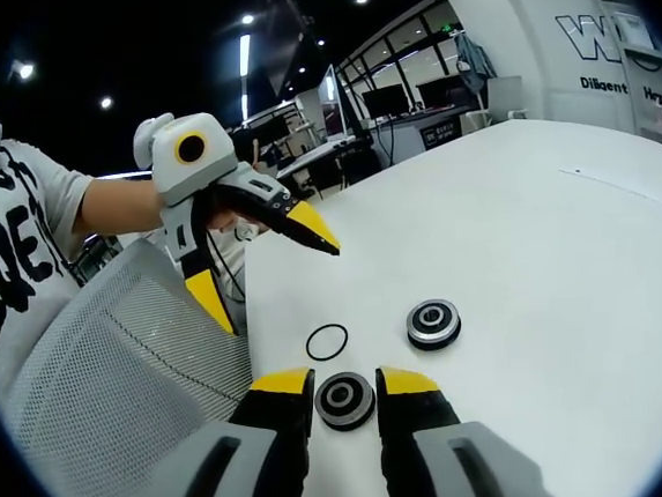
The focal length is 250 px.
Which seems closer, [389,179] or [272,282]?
[272,282]

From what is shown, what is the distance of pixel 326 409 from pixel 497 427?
0.367 feet

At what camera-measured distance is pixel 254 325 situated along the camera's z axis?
0.288 metres

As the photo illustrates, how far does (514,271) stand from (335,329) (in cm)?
18.3

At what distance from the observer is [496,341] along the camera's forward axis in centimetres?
13.9

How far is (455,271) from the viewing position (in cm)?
22.2

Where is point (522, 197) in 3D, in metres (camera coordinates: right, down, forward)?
(0.280, -0.078, 0.272)

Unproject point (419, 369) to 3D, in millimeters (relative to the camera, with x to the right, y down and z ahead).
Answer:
(64, 88, 154)

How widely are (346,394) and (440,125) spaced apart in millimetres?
2262

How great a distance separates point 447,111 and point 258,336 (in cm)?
227.8

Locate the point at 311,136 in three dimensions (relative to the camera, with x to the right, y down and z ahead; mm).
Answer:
(-335, -1864, 3788)

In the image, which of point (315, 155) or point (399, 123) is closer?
point (315, 155)

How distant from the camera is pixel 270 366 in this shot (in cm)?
21.6

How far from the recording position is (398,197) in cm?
45.2

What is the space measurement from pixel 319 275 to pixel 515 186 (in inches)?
13.47

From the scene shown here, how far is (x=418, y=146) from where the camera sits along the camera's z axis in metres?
1.896

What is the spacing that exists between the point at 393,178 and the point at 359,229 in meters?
0.252

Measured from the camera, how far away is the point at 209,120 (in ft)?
0.524

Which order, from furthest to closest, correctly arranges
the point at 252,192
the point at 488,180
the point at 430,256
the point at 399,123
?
the point at 399,123, the point at 488,180, the point at 430,256, the point at 252,192

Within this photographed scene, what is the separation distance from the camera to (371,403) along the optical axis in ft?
0.444

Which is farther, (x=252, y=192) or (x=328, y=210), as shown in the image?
(x=328, y=210)

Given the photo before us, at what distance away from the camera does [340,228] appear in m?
0.433

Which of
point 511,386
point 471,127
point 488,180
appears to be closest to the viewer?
point 511,386
